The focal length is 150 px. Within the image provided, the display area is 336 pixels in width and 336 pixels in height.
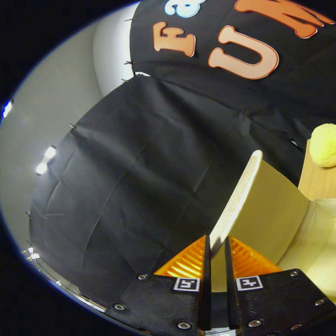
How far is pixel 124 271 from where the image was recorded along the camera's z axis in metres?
0.699

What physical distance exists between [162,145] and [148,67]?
0.735m

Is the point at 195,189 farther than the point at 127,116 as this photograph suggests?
No

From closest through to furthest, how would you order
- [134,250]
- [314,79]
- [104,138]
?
[314,79] → [134,250] → [104,138]

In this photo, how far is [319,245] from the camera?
0.173 m

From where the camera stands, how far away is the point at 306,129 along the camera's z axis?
24.16 inches

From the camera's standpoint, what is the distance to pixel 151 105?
38.02 inches

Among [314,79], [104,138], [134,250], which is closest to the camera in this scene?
[314,79]

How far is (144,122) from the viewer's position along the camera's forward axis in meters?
0.928

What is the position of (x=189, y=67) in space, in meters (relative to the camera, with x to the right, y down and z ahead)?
(0.066, -0.705, 0.751)

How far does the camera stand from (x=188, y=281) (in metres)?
0.061

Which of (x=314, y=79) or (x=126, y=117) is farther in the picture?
(x=126, y=117)

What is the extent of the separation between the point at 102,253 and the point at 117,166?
60.6cm

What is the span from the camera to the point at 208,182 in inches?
31.48

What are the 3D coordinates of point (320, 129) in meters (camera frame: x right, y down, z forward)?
(0.515, -0.175, 0.324)

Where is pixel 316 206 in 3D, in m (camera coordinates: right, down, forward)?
(0.290, 0.090, 0.190)

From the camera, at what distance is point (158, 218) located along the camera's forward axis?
30.20 inches

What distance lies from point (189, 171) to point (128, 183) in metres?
0.348

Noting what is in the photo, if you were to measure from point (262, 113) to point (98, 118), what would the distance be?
3.567 ft

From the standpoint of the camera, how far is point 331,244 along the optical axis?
0.151 m

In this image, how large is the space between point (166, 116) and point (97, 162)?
527mm

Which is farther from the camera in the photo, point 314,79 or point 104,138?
point 104,138

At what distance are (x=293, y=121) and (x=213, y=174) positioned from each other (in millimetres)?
630
